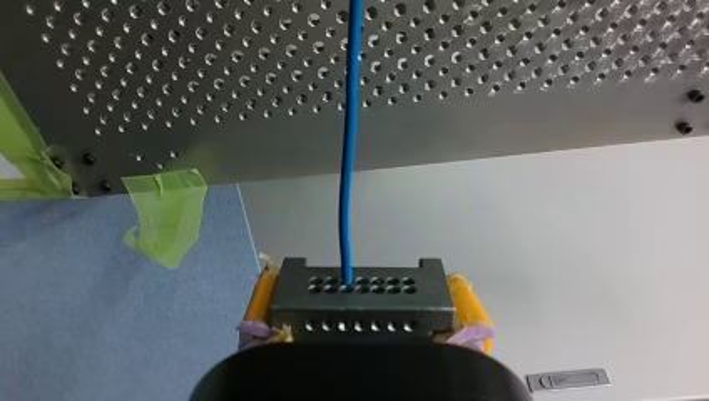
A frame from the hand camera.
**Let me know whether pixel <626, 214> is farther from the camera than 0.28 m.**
Yes.

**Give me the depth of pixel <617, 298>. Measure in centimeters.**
It's roughly 74 cm from the lens.

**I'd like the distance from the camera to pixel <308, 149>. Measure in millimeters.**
Its depth is about 431 mm.

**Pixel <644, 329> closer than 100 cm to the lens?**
Yes.

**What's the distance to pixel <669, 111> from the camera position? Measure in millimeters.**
About 411 mm from the camera.

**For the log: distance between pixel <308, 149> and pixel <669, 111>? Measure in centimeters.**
Best guess: 30 cm.

